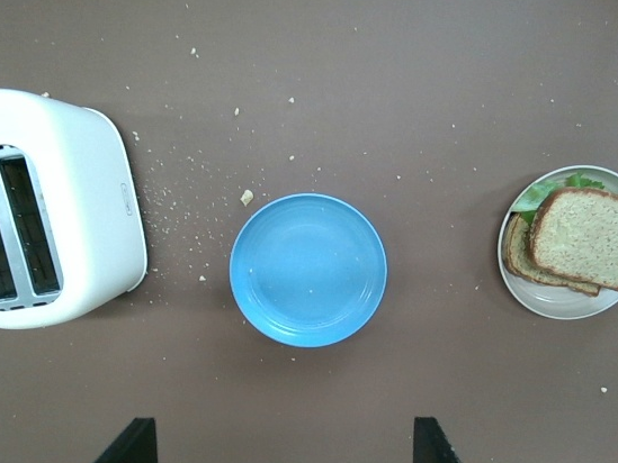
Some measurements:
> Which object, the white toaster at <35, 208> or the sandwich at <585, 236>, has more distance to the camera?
The sandwich
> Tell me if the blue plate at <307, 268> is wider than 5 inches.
Yep
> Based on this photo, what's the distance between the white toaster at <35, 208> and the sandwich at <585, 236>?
59.3 centimetres
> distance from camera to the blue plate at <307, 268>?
56.6 centimetres
